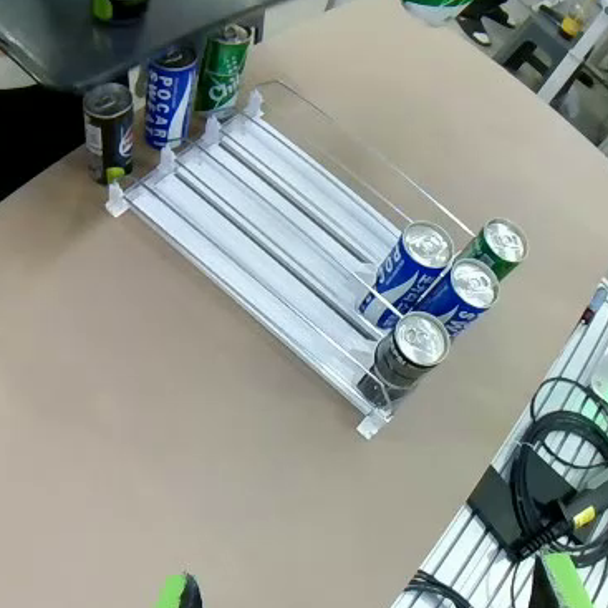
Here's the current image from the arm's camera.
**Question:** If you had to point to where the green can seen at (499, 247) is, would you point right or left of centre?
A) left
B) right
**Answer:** B

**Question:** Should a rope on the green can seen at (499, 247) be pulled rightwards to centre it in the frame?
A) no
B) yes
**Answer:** A

